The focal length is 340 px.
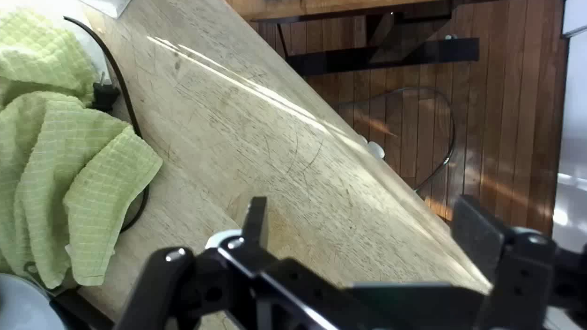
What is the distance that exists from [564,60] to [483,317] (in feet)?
5.045

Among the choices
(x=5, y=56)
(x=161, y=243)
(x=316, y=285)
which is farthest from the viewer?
(x=161, y=243)

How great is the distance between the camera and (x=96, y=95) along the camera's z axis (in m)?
0.397

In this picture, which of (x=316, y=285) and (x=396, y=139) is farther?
(x=396, y=139)

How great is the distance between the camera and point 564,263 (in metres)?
0.111

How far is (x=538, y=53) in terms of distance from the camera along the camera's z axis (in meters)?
1.237

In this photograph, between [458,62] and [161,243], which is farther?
[458,62]

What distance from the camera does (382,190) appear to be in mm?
393

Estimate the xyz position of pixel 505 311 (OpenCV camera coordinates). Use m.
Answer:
(0.046, 0.032, 0.075)

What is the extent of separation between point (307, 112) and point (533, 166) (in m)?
1.264

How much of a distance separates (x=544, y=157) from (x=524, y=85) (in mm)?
278

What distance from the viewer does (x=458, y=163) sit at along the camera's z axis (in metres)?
1.325

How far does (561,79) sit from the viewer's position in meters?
1.238

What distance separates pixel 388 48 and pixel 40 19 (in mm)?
934

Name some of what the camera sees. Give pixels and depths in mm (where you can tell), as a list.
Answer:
- black cable (120, 77)
- pale round dish (22, 308): 443 mm

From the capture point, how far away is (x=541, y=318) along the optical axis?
73 millimetres

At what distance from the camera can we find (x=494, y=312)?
2.93 inches

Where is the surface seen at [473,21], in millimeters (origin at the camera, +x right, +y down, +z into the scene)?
(652, -520, 1248)
